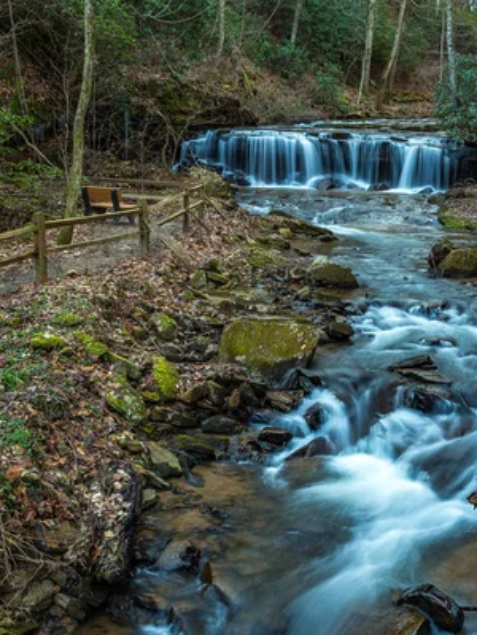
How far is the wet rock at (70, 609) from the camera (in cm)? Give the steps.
Edge pixels: (55, 597), (86, 616)
Actual size ≈ 27.1 cm
Size in pixels = √((86 − 55)² + (616 − 597)²) = 36 px
Focal length ≈ 620 px
Depth = focal length × actual size ÷ size in pixels = 620 × 27.1 ÷ 36 = 466.7 cm
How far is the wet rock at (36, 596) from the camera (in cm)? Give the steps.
Edge pixels: (51, 580), (27, 612)
Actual size ≈ 28.6 cm
Size in pixels = √((51 − 27)² + (612 − 580)²) = 40 px
Depth = focal length × actual size ÷ size in pixels = 620 × 28.6 ÷ 40 = 443.3 cm
